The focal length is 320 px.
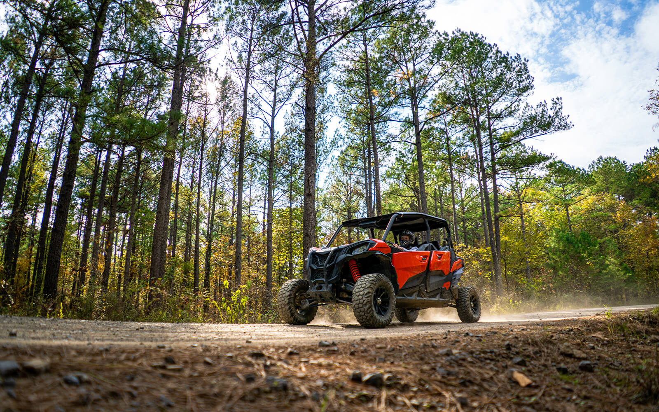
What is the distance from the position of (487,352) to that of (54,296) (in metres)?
8.62

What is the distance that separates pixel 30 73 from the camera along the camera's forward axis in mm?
13555

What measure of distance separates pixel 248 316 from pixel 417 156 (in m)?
12.2

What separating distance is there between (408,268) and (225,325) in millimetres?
3652

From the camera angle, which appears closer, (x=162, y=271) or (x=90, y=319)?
(x=90, y=319)

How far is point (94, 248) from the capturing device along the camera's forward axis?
51.2 feet

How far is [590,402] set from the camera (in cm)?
185

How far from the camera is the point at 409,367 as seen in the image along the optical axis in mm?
2215

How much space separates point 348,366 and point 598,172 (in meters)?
47.6

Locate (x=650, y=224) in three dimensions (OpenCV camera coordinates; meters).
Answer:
(29.65, 1.73, 29.50)

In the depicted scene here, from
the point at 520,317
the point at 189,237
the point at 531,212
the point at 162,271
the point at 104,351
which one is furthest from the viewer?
the point at 531,212

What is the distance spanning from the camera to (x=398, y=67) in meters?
17.2

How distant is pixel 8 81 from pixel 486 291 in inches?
1075

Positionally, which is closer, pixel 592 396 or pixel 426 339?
pixel 592 396

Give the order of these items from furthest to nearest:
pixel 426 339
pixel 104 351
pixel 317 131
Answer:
pixel 317 131
pixel 426 339
pixel 104 351

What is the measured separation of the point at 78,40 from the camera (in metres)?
9.36

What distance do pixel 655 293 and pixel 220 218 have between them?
37644 millimetres

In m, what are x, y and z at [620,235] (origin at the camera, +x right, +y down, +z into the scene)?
(29.10, 2.95, 32.03)

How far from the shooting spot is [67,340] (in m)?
2.29

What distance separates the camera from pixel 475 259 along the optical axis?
87.0ft

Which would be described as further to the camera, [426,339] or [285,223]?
[285,223]

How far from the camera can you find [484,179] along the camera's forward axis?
19.3 metres

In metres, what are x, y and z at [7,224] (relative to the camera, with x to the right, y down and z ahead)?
(-6.90, 0.39, 6.86)
